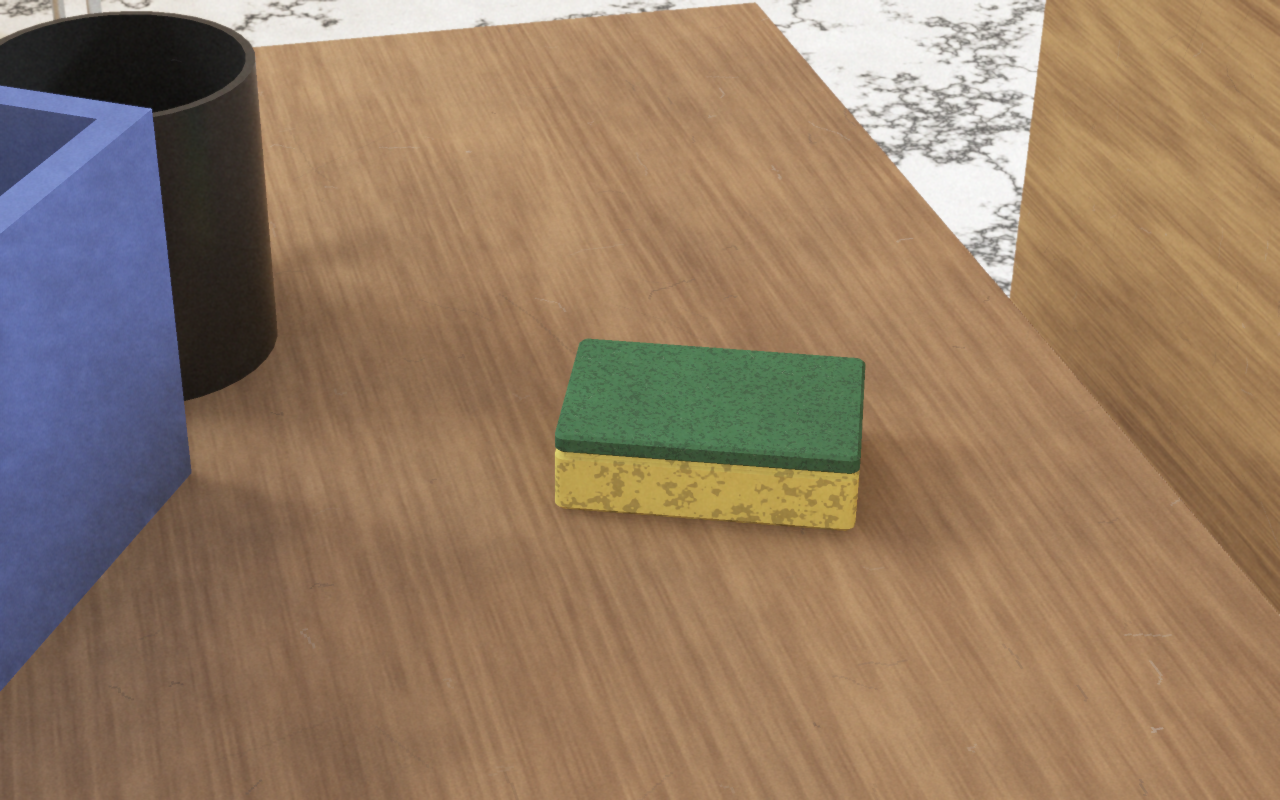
Give me a length estimate for the sponge near (711,434). (Unit: metres) Return JSON. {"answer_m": 0.089}
What depth does the camera see the sponge near (711,434) at in metres? Return JSON. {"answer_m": 0.637}
